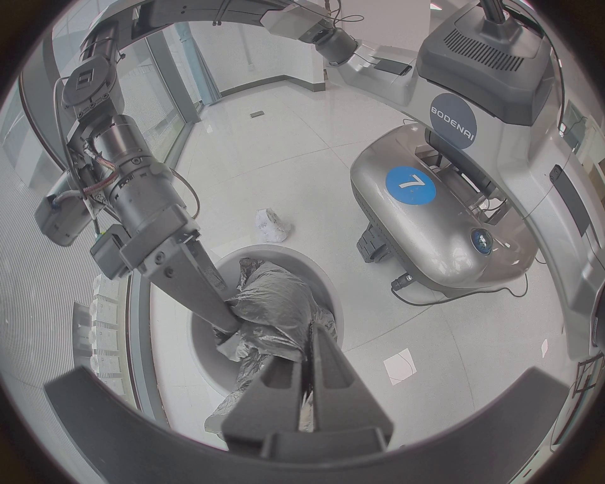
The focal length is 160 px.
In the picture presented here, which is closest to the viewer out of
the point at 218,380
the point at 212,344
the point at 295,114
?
the point at 218,380

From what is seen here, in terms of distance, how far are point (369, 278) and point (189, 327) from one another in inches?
16.73

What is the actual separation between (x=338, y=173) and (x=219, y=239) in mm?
531

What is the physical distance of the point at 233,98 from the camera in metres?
1.617

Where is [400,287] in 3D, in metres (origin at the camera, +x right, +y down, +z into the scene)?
(0.221, 0.100, 0.328)

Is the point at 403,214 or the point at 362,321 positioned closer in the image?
the point at 403,214

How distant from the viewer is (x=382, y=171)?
0.970 feet

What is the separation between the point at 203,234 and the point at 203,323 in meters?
0.442

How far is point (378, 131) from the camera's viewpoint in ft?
2.646

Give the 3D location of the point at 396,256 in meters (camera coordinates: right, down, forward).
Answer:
(0.182, 0.027, 0.290)

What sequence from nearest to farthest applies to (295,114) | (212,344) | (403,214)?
(212,344) → (403,214) → (295,114)

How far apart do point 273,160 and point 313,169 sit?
0.214 m

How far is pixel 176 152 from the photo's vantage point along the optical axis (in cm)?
92.4

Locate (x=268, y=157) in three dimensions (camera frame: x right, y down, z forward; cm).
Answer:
(-16.7, -42.6, 75.0)

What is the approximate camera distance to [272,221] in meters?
0.473

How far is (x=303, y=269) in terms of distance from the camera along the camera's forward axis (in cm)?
20.7

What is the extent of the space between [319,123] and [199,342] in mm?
1182

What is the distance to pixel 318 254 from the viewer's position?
0.482 m

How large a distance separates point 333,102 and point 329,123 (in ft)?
1.538

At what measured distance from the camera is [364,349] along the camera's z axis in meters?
0.346

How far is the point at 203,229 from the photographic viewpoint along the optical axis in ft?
1.894

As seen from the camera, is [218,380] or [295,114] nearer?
[218,380]

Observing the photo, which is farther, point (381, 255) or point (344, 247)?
point (344, 247)
